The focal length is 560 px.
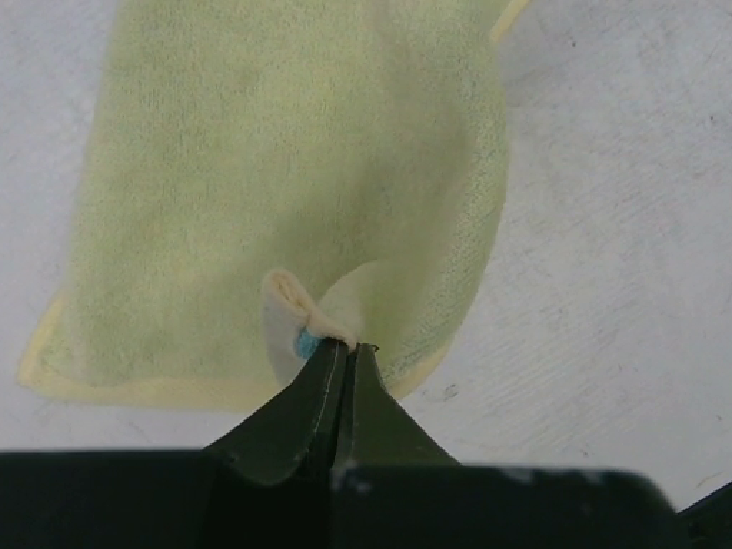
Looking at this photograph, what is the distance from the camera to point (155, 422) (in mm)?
248

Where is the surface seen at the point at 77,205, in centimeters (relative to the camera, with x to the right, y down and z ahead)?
(-11.3, -2.7, 22.1)

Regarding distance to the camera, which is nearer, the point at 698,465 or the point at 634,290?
the point at 634,290

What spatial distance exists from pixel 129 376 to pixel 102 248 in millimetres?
57

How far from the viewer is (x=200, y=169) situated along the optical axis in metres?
0.22

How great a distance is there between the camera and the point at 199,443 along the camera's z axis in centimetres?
25.4

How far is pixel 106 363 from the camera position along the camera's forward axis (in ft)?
0.78

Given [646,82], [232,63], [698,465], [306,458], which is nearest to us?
[306,458]

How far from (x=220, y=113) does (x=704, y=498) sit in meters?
0.31

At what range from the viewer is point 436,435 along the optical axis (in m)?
0.27

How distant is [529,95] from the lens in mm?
229

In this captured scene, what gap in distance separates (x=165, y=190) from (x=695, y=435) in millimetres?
281

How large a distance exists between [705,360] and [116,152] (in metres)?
0.28

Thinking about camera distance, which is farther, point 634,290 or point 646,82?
point 634,290

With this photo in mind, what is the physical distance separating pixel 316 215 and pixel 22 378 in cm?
14.4

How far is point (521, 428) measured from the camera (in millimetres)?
271

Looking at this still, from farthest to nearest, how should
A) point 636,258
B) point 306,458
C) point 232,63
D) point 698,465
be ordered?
point 698,465 → point 636,258 → point 232,63 → point 306,458

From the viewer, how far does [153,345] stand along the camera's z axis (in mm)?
237

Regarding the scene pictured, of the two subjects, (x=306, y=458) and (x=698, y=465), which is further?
(x=698, y=465)

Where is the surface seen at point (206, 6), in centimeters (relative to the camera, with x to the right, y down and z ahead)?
(-5.8, -9.7, 20.6)

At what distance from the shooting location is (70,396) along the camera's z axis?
24.1 cm

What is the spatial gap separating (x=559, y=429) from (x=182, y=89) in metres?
0.23

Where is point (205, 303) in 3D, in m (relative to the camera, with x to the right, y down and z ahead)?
(-0.067, 0.012, 0.235)
